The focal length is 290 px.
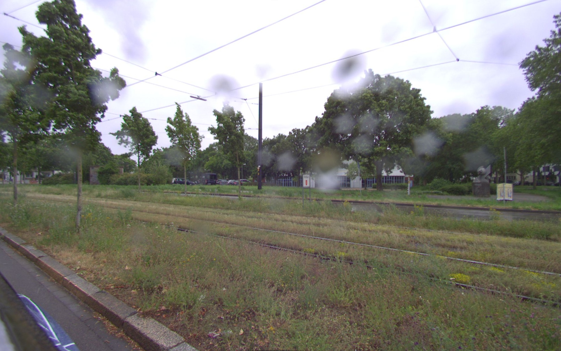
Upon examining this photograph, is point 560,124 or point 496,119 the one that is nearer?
point 560,124

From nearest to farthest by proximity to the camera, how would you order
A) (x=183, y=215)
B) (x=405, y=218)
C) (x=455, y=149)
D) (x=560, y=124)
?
(x=405, y=218), (x=183, y=215), (x=560, y=124), (x=455, y=149)

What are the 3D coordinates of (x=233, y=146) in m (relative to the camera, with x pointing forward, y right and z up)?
(18.01, -2.62, 1.64)

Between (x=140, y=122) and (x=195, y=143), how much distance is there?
6.60m

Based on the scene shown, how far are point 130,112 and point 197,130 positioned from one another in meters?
7.16

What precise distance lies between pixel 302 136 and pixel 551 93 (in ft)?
94.7

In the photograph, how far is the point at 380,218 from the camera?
10128 millimetres

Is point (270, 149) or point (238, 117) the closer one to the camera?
point (238, 117)

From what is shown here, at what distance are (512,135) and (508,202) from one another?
38960 mm

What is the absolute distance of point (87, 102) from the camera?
7349 mm

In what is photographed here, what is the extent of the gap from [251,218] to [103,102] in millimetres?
5877

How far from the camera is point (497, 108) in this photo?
63.4 metres

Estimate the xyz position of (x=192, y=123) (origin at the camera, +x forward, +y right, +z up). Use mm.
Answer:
(20619, -5886, 3476)

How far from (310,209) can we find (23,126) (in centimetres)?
1252

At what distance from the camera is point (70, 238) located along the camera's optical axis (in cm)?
587

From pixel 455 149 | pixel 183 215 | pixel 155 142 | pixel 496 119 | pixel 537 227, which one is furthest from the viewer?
pixel 496 119

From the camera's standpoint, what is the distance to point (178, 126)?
21.3m

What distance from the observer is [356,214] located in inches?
439

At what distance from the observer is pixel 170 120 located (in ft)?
67.3

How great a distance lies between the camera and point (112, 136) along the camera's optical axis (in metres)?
23.2

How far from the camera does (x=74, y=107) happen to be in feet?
25.4

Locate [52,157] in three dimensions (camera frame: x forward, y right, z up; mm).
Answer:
(52598, -40355, 2990)

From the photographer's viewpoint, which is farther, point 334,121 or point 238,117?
point 334,121
